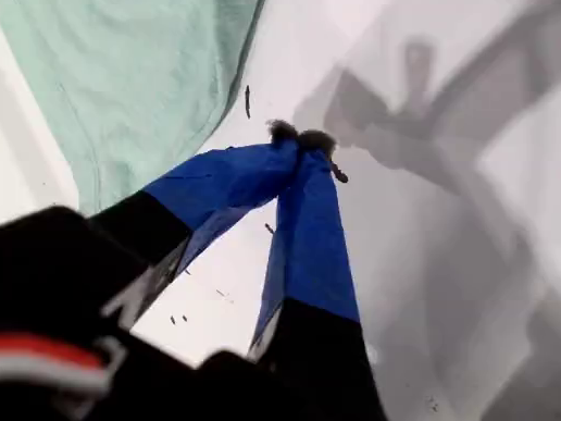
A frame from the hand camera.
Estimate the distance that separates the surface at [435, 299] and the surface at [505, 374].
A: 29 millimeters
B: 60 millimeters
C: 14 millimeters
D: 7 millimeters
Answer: A: 29 millimeters
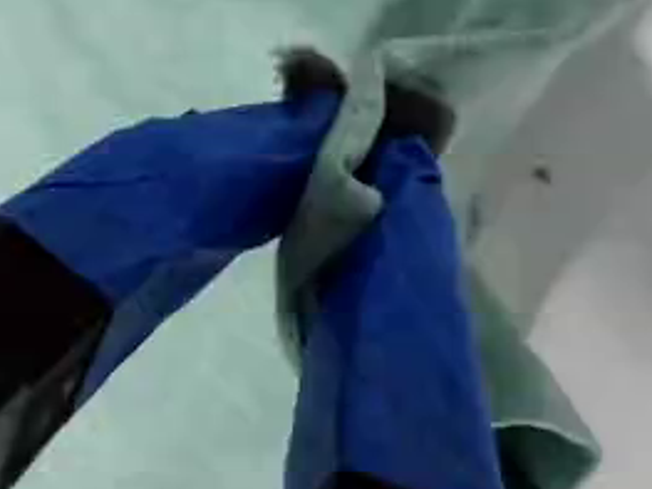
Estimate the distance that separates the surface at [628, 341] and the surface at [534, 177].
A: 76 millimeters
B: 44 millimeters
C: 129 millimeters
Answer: B: 44 millimeters
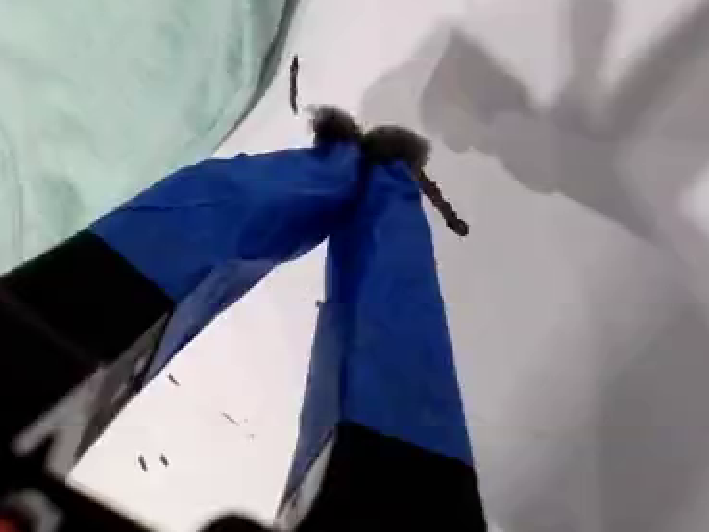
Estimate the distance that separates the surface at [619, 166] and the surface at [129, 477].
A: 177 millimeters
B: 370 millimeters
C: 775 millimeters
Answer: A: 177 millimeters
